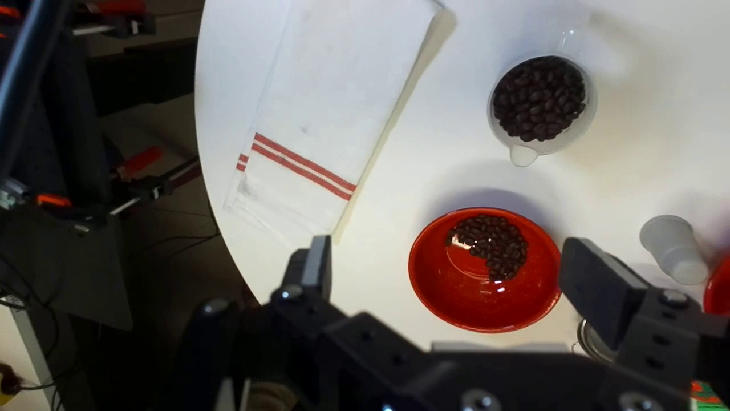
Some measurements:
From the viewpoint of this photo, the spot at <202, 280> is 1.984m away.
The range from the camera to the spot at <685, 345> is 0.090m.
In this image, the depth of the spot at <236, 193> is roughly 0.583m.
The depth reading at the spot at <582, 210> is 0.460m.
